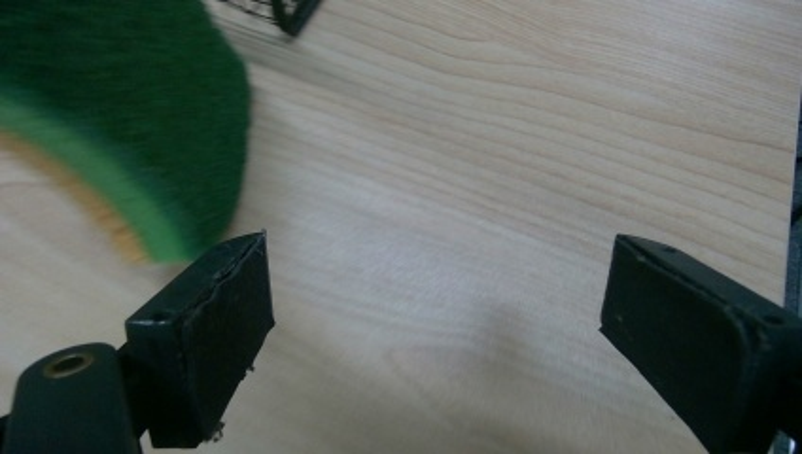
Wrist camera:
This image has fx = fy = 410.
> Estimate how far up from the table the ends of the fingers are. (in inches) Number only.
1.2
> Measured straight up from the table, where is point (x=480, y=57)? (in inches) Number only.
0.0
